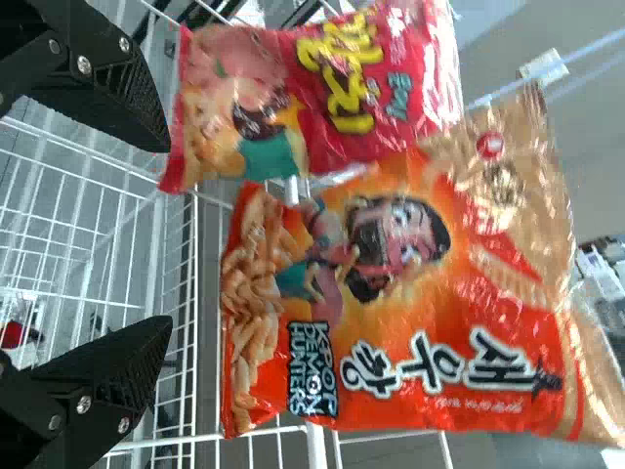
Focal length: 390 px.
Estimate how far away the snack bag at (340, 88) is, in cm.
27.7
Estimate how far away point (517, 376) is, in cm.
16.5
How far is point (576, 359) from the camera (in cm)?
16.1
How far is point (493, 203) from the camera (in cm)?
18.2
